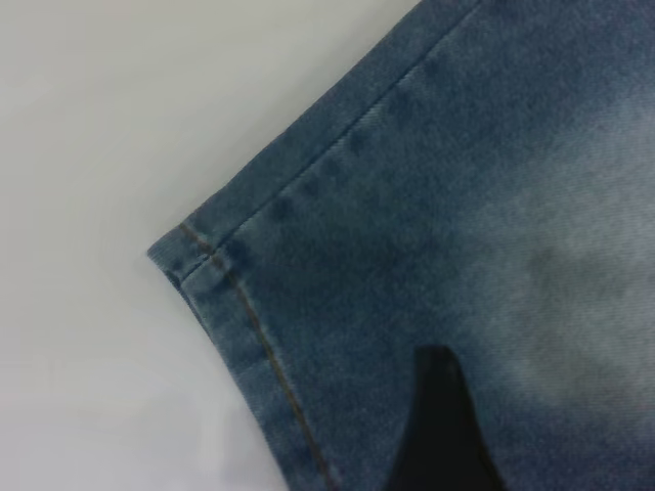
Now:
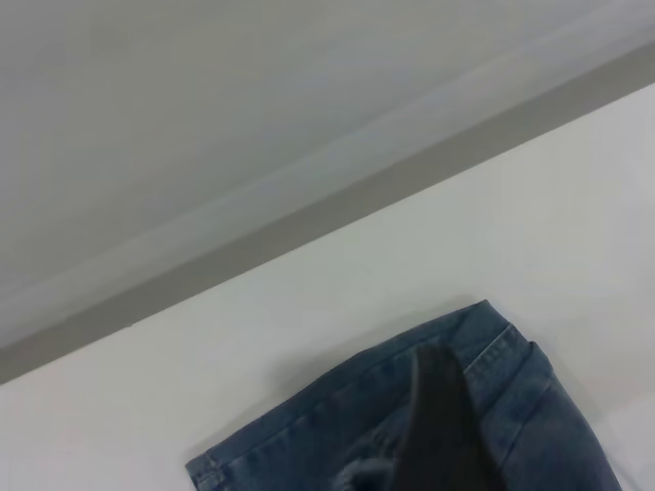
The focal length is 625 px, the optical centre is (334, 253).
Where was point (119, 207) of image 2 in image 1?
out of view
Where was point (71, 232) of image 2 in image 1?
out of view
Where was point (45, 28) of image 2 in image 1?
out of view
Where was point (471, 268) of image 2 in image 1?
out of view
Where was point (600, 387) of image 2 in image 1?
out of view
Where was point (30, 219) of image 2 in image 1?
out of view
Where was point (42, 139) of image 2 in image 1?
out of view
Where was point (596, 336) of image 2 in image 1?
out of view
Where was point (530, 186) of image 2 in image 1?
out of view
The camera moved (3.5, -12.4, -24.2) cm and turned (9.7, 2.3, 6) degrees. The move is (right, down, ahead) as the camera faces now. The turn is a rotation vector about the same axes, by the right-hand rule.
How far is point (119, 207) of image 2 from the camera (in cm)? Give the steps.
In image 1: out of view, so can't triangulate
Depth ≈ 44.8 cm
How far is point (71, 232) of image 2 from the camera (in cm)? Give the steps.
In image 1: out of view, so can't triangulate
Depth ≈ 44.7 cm
